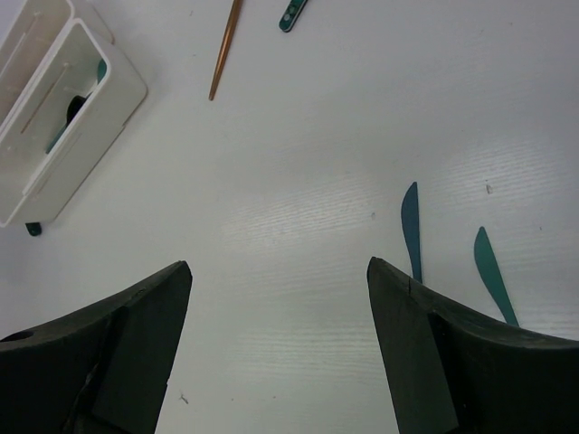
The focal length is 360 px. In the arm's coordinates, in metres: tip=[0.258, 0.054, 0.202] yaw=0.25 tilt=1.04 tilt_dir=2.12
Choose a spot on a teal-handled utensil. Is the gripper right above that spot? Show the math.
Teal-handled utensil: pixel (485, 259)
Where the gripper would land: (378, 258)
Error right in the image ≈ 0.081 m
Error up in the image ≈ -0.001 m
Image right, in the arm's axes = (cos(yaw), sin(yaw)) = (cos(0.25), sin(0.25)) = (0.969, 0.247)
Image up, in the arm's axes = (-sin(yaw), cos(yaw)) = (-0.247, 0.969)
Move = error right × image right + error up × image up = 0.081 × (0.969, 0.247) + (-0.001) × (-0.247, 0.969) = (0.079, 0.019) m
Target = tip + move = (0.258, 0.054) + (0.079, 0.019) = (0.337, 0.073) m
Length of the move = √(0.079² + 0.019²) = 0.081 m
Lined up (within 0.02 m)? 0.081 ≥ 0.02, so no
